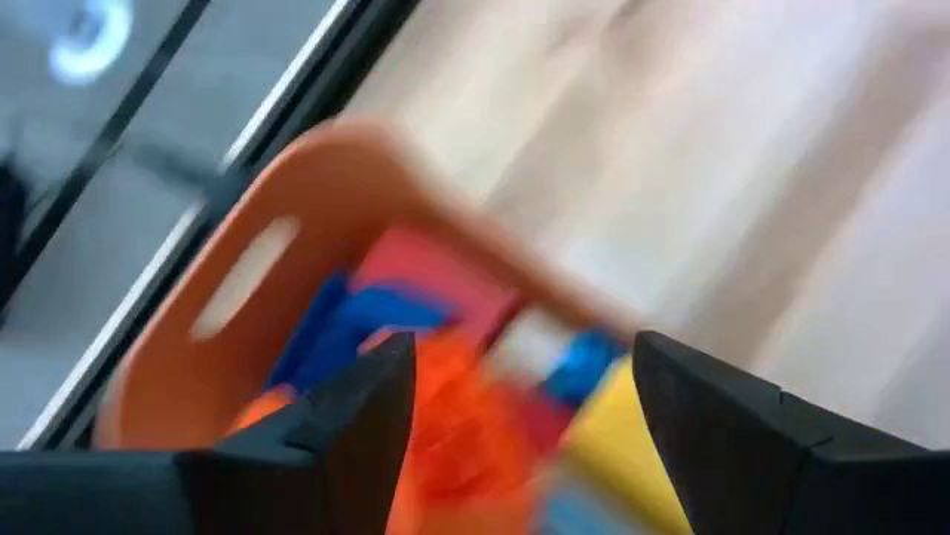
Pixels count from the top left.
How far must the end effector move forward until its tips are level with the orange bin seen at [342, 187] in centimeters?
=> 7.9
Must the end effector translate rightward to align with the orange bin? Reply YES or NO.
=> NO.
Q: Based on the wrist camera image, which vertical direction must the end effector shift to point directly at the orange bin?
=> up
